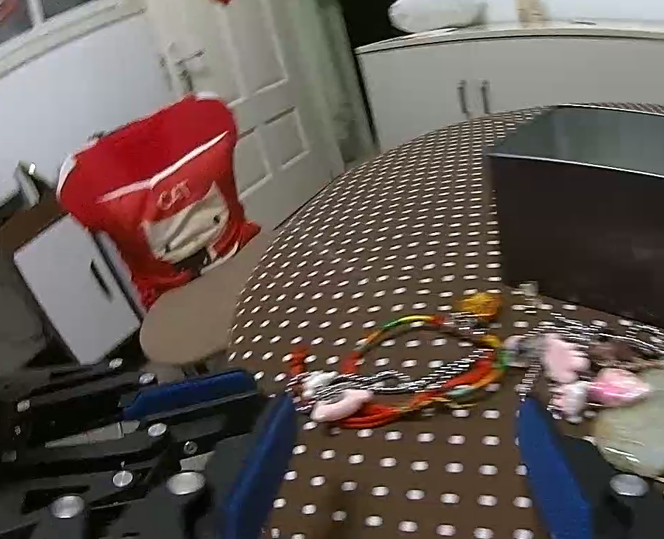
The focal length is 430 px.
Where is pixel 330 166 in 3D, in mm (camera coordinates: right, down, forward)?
(-19, -580, 2424)

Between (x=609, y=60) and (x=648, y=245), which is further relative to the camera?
(x=609, y=60)

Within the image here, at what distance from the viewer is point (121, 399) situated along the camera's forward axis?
6.21 inches

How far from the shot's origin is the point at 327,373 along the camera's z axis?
0.580 feet

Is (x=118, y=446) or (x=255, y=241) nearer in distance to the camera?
(x=118, y=446)

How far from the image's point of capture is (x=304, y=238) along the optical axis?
1.001ft

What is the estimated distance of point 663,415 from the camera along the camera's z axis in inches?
4.06

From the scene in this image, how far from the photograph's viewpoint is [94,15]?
4.570 feet

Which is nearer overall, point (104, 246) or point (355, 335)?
point (355, 335)

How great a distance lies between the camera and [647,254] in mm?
134

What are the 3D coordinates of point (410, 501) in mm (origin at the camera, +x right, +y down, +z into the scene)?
(23, 75, 124)

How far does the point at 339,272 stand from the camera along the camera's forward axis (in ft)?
0.830

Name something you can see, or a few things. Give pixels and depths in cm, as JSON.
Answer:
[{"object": "box", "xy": [653, 226], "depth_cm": 12.7}]

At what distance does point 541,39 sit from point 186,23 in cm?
140.7

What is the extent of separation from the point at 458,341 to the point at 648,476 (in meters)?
0.097

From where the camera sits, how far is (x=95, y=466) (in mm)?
111

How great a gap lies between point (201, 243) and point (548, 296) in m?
0.883

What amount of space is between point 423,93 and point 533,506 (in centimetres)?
122.7
